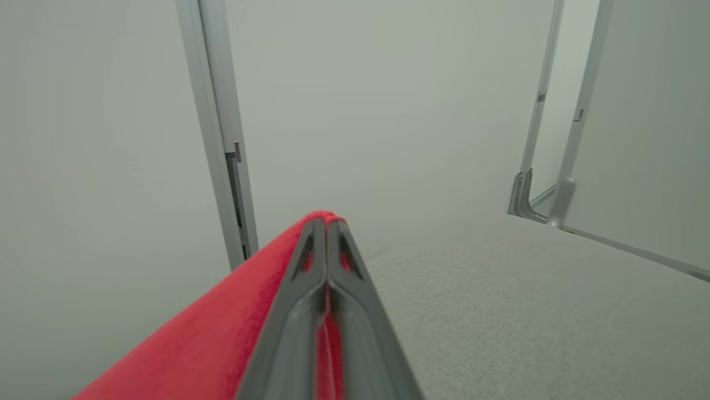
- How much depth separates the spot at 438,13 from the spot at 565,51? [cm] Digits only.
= 33.4
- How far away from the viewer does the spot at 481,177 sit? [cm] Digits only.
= 105.3
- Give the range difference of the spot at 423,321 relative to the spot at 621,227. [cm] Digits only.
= -66.2
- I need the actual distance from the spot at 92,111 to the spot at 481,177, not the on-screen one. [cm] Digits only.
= 99.0
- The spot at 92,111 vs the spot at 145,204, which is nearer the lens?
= spot at 92,111
